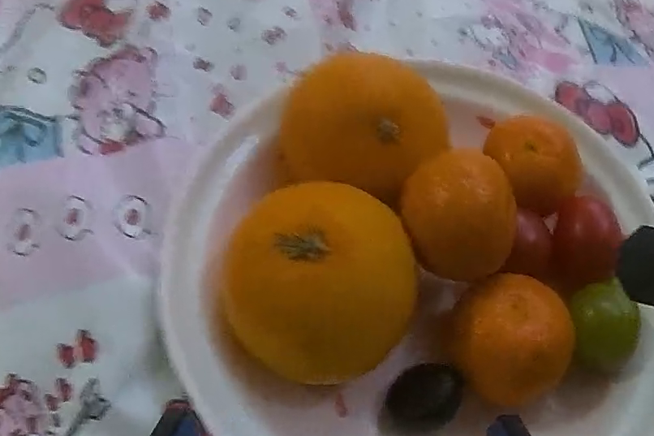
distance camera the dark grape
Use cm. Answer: 16.0
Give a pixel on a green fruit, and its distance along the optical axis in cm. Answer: (x=605, y=323), 15.8 cm
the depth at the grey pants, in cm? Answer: Not in this picture
